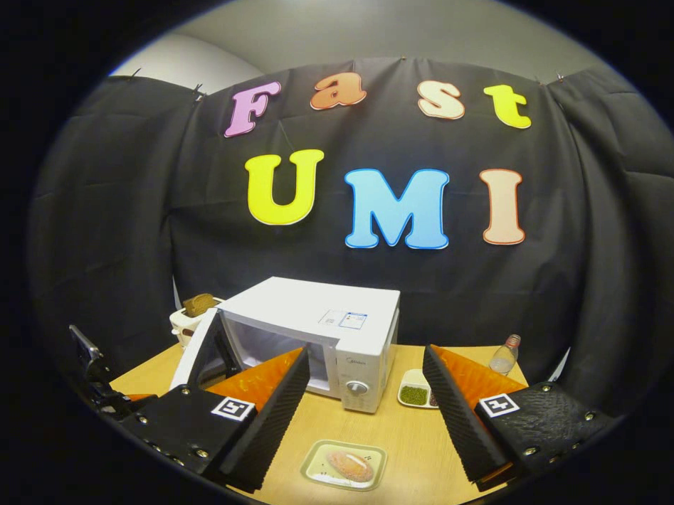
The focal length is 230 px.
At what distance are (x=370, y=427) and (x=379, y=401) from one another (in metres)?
0.078

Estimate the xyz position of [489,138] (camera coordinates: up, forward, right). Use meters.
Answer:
(0.440, 0.537, 0.488)

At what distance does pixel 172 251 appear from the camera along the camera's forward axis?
2.896 feet

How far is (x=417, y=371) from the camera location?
502 mm

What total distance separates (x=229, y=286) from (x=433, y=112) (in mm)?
1122

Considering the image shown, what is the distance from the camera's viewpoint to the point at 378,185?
0.689 m

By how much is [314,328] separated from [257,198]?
0.617 m

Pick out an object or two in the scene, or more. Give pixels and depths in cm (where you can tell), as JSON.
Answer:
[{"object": "food tray", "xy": [345, 464]}, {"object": "white microwave oven", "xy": [334, 329], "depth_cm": 39.5}]

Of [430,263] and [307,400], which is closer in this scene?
[307,400]

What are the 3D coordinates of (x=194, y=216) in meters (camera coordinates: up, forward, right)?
(0.185, 0.880, -0.655)

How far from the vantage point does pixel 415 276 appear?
69.8 centimetres

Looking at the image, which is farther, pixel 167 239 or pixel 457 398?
pixel 167 239

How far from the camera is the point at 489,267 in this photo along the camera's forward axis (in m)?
0.601

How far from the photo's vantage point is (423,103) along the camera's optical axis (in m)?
0.591

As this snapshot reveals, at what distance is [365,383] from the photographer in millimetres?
350

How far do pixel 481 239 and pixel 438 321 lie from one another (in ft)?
1.130

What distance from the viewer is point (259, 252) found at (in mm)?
851

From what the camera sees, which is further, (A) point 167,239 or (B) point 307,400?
(A) point 167,239
